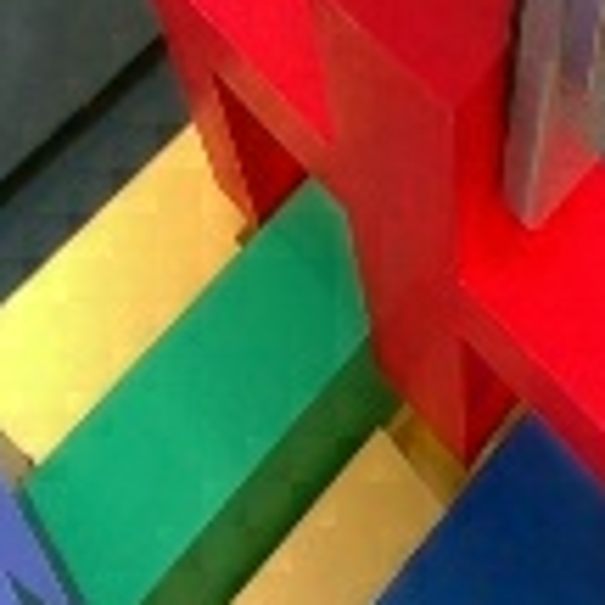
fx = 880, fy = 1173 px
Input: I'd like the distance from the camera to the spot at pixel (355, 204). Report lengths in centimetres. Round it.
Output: I'd say 17 cm.
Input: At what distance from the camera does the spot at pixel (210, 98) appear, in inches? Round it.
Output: Looks like 8 in.
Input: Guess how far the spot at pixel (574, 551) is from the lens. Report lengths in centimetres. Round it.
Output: Its depth is about 18 cm.
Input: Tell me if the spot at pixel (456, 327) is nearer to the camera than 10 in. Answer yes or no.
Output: Yes.
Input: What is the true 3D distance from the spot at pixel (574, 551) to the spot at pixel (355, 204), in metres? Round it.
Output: 0.07 m or so.
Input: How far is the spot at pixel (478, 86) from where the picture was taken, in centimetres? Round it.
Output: The camera is 12 cm from the spot at pixel (478, 86).
